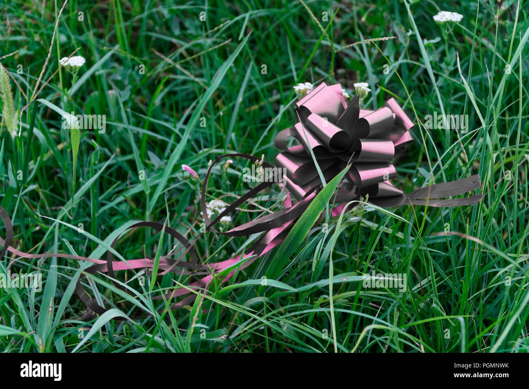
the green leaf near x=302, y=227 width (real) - 1.3 cm.
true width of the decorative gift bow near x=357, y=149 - 10.2 cm.
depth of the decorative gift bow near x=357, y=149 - 54.6 cm.
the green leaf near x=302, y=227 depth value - 53.5 cm.
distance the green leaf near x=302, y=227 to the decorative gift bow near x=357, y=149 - 8.4 cm.
